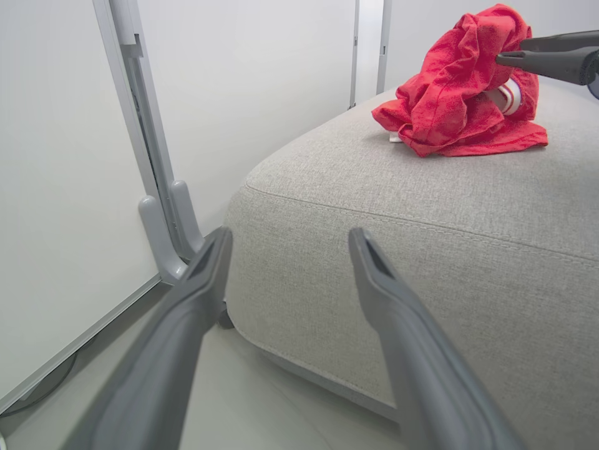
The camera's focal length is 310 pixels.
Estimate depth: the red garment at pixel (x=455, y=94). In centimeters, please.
29.1 cm
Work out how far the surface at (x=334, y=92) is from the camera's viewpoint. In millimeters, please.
1257 mm
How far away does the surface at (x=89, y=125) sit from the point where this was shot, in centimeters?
44.1 cm
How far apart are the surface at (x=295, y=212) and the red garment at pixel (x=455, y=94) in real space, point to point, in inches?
7.7 in
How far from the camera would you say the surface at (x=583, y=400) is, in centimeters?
22.9 cm
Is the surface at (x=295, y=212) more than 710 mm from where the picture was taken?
no
